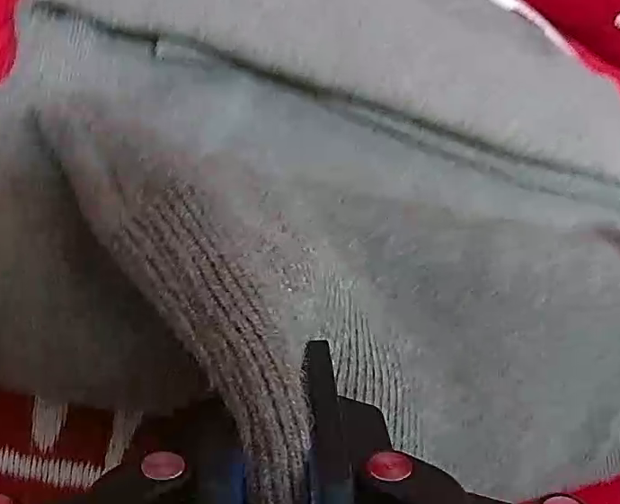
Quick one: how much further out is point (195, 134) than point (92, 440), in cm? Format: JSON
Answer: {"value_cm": 5.1}
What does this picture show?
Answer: A black gripper is holding the ribbed part of a grey knit garment that lies over a red and white fabric.
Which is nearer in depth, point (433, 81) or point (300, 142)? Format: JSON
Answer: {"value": "point (300, 142)"}
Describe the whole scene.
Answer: A grey knit piece of clothing fills most of the view, with a ribbed section bunched up between the black jaws of a gripper. Red fabric with white patterning shows around the edges. The gripper's dark parts at the bottom have round reddish fasteners on them.
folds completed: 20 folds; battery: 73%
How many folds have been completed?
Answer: 20 folds
